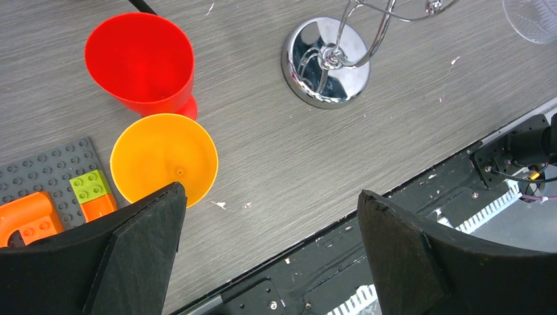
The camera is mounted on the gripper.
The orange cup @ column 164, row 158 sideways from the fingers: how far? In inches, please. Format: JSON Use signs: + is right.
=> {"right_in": -4.8}
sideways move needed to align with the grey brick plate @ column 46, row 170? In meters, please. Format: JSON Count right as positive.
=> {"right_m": -0.282}
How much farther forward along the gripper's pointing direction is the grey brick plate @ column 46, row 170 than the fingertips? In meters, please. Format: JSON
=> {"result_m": 0.129}
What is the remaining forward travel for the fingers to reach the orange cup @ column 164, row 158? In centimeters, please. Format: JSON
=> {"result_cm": 11.7}
